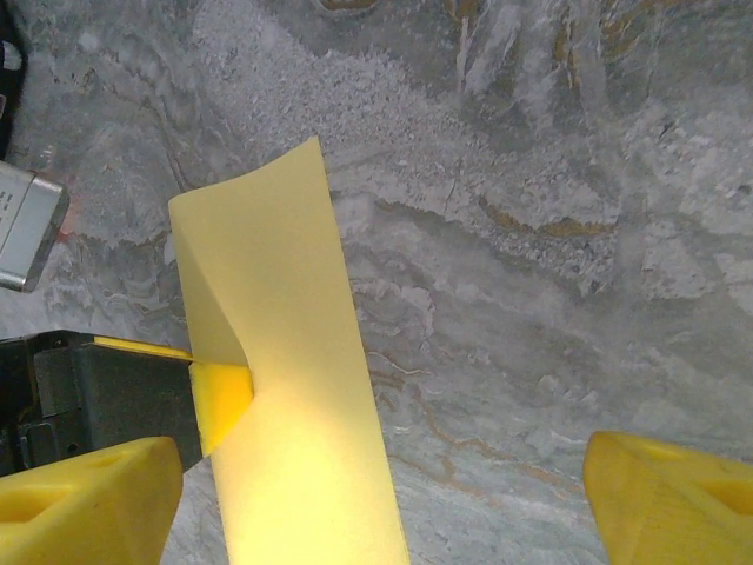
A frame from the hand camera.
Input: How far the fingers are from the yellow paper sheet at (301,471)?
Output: ~12.1 centimeters
